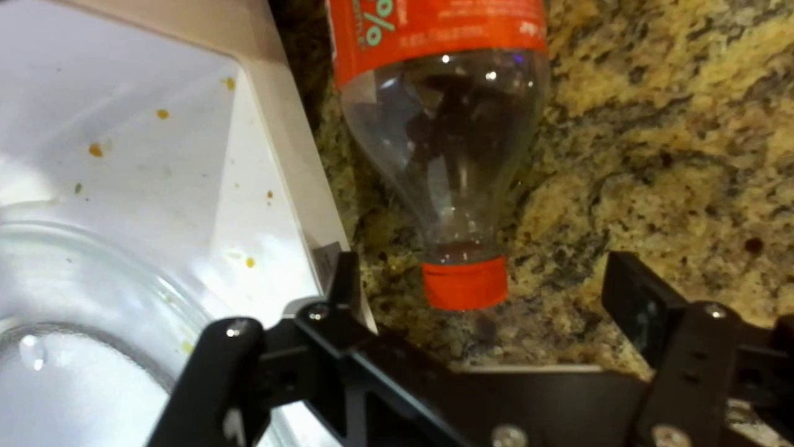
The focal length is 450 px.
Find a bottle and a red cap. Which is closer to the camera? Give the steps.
Bottle: at (442, 61), depth ≈ 12.6 cm
Red cap: at (467, 286), depth ≈ 15.1 cm
Comparison: 12.6 < 15.1
Answer: bottle
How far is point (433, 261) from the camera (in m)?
0.157
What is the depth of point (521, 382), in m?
0.094
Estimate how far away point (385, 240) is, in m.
0.211
